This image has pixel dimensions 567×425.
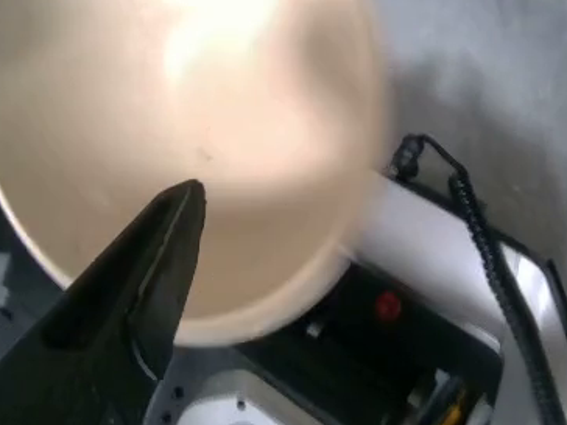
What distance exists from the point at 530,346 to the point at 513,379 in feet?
0.144

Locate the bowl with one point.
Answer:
(176, 103)

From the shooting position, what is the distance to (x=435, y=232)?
1.609 ft

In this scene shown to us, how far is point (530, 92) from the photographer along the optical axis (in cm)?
64.6

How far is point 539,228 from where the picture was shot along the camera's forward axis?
0.659m

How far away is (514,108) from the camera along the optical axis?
659 millimetres

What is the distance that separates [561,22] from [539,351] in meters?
0.439

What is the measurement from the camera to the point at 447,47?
2.288 ft

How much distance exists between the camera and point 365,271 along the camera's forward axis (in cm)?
54.5

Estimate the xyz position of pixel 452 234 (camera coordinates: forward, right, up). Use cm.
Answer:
(47.9, 16.5, -2.1)

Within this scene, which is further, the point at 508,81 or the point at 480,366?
the point at 508,81

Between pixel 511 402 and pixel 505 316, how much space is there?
0.285ft

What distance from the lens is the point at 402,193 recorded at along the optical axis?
50.5 centimetres

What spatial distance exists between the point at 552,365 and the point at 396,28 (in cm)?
51.4

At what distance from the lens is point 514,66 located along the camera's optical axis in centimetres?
65.3

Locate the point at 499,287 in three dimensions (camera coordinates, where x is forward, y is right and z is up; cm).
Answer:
(44.3, 19.8, -6.9)
